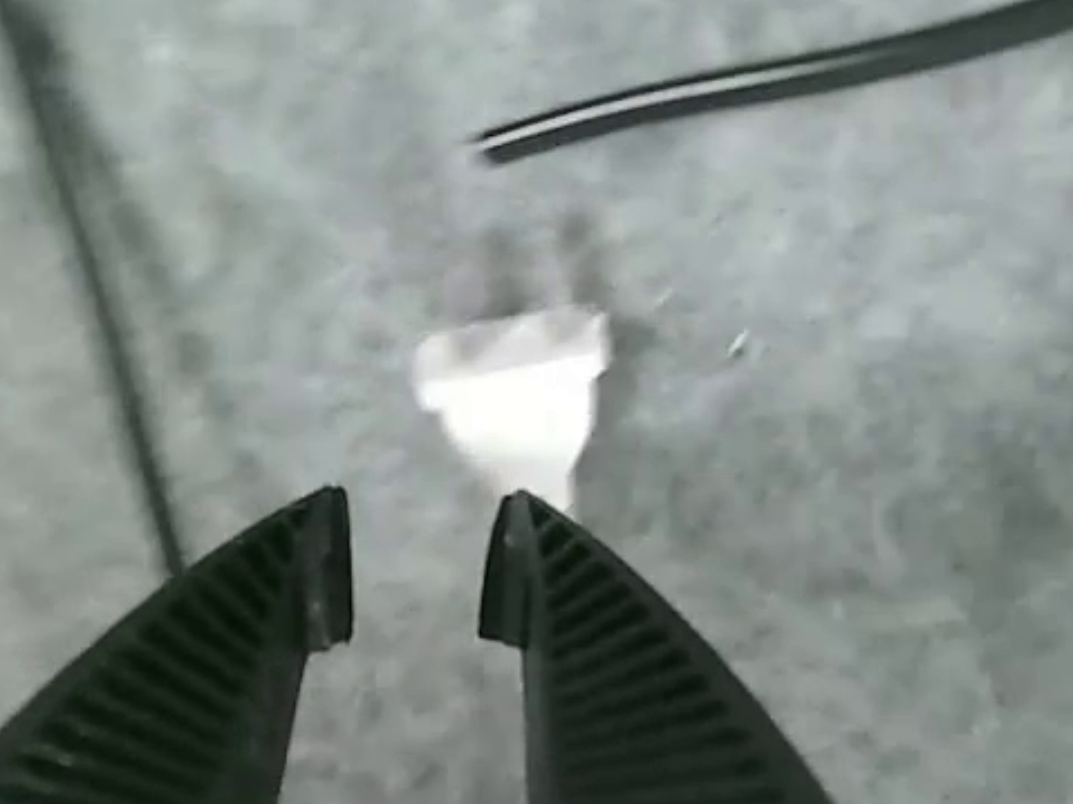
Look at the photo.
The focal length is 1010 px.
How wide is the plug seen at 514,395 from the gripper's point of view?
about 2.7 centimetres
